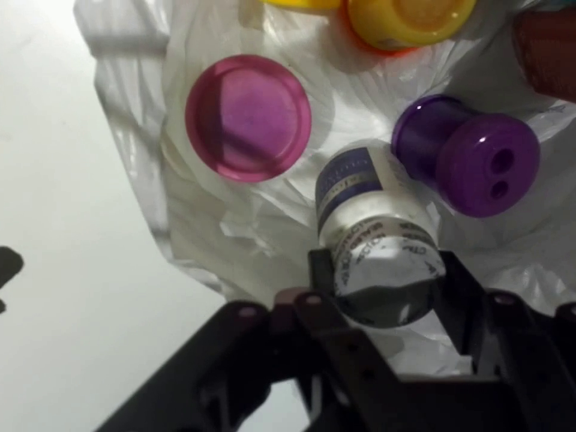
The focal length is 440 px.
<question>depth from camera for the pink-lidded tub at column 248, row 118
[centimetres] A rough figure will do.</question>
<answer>18</answer>
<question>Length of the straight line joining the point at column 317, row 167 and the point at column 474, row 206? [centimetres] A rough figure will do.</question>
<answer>8</answer>
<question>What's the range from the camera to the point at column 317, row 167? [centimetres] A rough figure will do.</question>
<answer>24</answer>
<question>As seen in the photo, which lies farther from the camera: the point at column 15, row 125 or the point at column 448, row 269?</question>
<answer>point at column 15, row 125</answer>
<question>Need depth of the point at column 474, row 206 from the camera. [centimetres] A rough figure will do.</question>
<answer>19</answer>
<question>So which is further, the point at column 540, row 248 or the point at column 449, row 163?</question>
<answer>point at column 540, row 248</answer>
